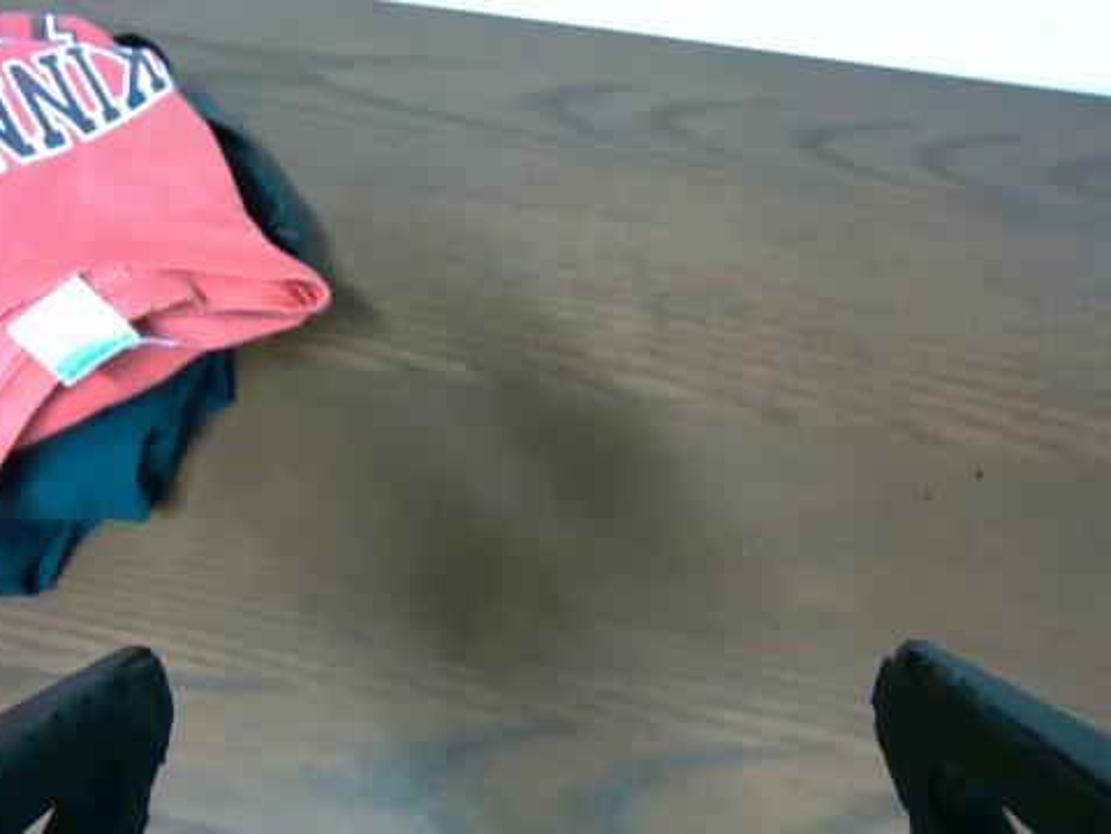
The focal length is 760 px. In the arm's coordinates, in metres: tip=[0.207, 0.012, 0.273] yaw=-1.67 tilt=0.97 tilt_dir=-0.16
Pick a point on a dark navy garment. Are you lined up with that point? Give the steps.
Dark navy garment: at (105, 464)
Spot straight below the gripper: (473, 793)
Gap right in the picture ≈ -0.176 m
Gap up in the picture ≈ 0.132 m
Picture right, in the arm's axes = (cos(yaw), sin(yaw)) = (cos(-1.67), sin(-1.67)) = (-0.099, -0.995)
Picture up, in the arm's axes = (-sin(yaw), cos(yaw)) = (0.995, -0.099)
Move = gap right × picture right + gap up × picture up = -0.176 × (-0.099, -0.995) + 0.132 × (0.995, -0.099) = (0.149, 0.162) m
Goal = tip + move = (0.207, 0.012) + (0.149, 0.162) = (0.356, 0.174) m
Distance to move = √(0.149² + 0.162²) = 0.220 m
Lined up (within 0.02 m)? 0.220 ≥ 0.02, so no
